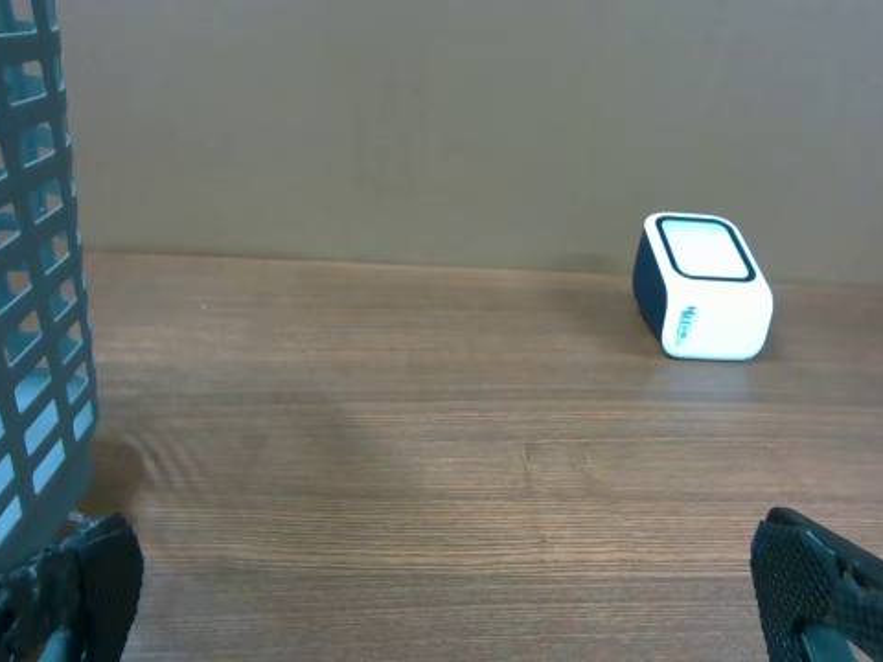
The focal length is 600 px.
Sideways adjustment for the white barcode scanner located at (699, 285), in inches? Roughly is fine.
right by 8
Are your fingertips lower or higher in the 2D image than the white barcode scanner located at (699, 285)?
lower
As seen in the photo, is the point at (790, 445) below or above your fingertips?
above
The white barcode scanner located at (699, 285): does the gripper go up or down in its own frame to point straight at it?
down
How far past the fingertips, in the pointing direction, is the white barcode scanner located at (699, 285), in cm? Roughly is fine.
37
